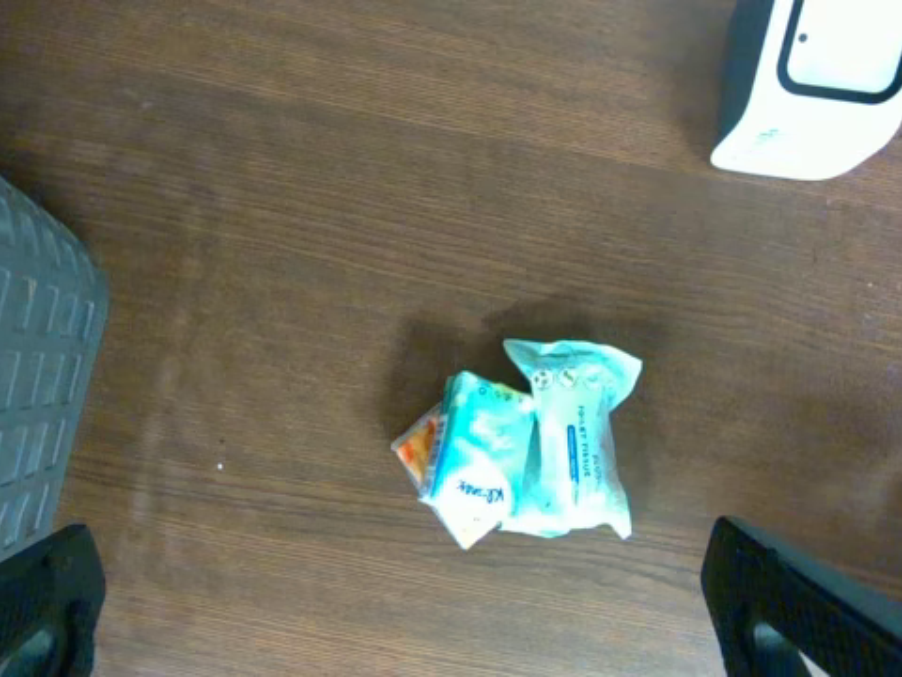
Whether the teal packet at x=583, y=375 is to the gripper's right.
=> Yes
The teal packet at x=583, y=375: still ahead of the fingertips after they advance 13 cm in the direction they face?
=> Yes
